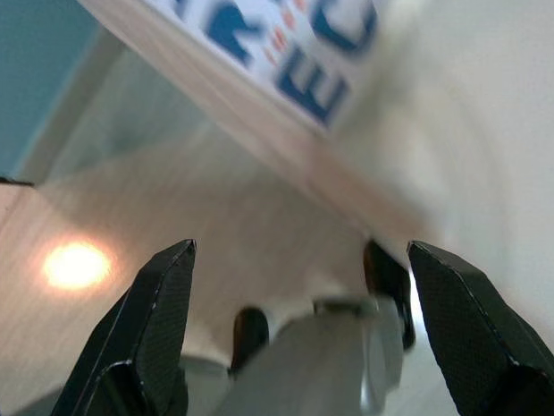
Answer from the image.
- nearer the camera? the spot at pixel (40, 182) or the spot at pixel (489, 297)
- The spot at pixel (489, 297).
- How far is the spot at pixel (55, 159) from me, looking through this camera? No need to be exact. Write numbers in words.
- Nine hundred two millimetres.
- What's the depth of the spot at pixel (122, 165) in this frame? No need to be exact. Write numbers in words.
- Eight hundred forty-eight millimetres.
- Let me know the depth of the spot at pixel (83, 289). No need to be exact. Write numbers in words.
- Eight hundred sixteen millimetres.
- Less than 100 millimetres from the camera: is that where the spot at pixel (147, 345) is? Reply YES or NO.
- YES.
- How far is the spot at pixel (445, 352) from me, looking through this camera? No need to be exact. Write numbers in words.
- Ninety millimetres.
